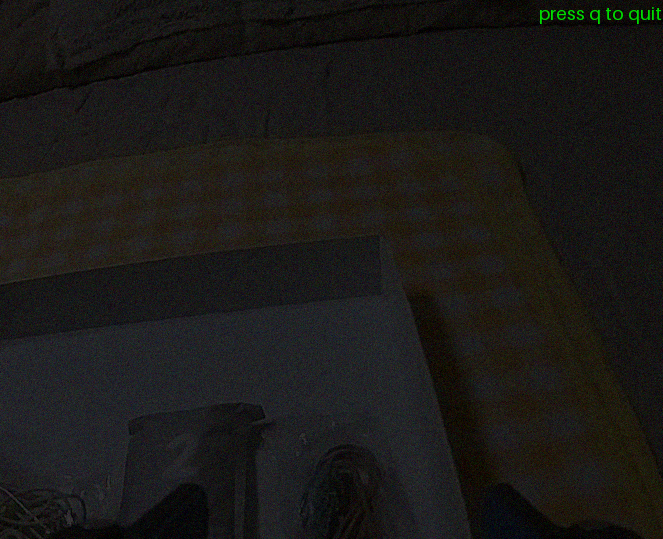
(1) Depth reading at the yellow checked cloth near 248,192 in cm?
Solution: 58.4 cm
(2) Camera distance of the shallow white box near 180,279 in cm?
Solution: 44.5 cm
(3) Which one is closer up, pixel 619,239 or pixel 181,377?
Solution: pixel 181,377
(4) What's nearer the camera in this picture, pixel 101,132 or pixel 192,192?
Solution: pixel 192,192
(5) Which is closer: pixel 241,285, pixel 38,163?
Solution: pixel 241,285
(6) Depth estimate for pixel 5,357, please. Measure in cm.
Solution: 44.1 cm
